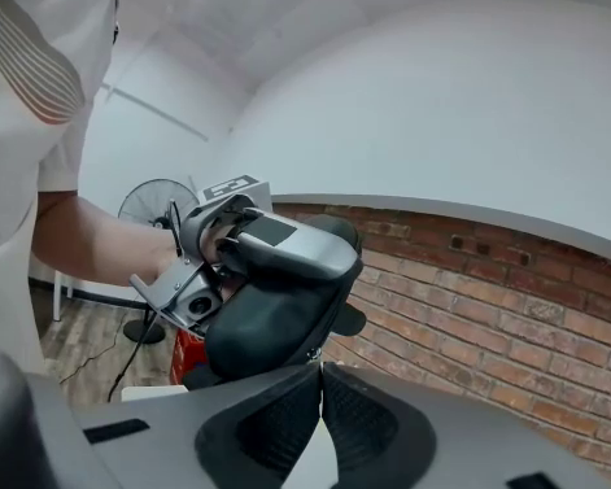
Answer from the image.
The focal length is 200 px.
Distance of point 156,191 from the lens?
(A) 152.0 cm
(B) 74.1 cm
(A) 152.0 cm
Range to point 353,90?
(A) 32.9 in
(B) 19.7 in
(A) 32.9 in
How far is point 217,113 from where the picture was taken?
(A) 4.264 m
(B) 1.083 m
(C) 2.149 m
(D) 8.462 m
(C) 2.149 m
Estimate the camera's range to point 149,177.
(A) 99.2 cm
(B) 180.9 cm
(B) 180.9 cm
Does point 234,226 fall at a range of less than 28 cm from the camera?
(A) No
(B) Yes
(B) Yes
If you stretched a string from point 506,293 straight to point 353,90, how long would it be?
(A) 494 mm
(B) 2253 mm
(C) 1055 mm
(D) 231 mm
(C) 1055 mm
